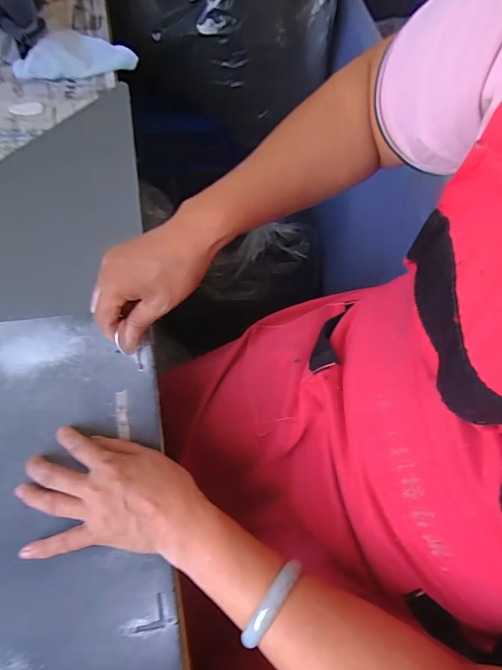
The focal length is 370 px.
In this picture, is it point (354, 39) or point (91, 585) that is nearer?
point (91, 585)

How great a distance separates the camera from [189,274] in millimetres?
334

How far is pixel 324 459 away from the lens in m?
0.334

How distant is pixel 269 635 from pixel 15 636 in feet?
0.668

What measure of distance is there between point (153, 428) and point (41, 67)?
0.537 meters

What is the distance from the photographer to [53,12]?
66.9cm

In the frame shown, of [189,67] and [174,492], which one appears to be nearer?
[174,492]

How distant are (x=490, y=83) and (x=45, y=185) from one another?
1.775 ft

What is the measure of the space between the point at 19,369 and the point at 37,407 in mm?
47

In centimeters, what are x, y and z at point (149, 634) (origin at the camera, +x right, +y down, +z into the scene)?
(-8.1, 24.1, 24.6)

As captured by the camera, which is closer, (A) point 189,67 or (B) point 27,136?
(B) point 27,136

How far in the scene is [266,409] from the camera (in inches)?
15.91

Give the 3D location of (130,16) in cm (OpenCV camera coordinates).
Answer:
(-20.0, -49.0, 71.1)

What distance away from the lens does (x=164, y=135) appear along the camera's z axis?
891 mm

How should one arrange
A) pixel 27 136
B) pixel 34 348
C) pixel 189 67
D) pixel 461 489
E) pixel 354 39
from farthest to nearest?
pixel 354 39 → pixel 189 67 → pixel 27 136 → pixel 34 348 → pixel 461 489

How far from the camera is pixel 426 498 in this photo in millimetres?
255

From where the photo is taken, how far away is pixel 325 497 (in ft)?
1.067

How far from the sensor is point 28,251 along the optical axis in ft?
1.897

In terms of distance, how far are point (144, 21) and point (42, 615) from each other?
2.797 feet

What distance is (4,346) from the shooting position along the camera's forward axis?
1.201 feet

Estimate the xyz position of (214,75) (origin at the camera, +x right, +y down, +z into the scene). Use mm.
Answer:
(-67, -419, 739)

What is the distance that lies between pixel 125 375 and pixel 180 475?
0.416 ft

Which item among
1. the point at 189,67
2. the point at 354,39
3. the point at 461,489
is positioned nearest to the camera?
the point at 461,489
